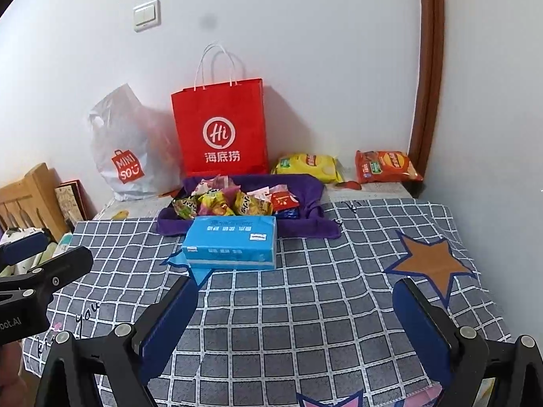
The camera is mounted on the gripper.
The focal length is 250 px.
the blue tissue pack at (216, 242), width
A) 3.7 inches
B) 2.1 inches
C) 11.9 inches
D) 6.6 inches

A

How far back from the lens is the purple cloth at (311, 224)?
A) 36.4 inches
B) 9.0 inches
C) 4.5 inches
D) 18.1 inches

D

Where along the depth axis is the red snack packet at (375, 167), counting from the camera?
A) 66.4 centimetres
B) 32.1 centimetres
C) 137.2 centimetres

A

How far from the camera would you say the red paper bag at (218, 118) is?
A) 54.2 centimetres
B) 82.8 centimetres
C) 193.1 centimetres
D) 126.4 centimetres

A

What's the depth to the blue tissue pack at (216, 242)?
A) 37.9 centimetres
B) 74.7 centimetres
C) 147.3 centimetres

A

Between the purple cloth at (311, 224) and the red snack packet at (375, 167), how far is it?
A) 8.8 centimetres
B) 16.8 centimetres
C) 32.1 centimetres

C

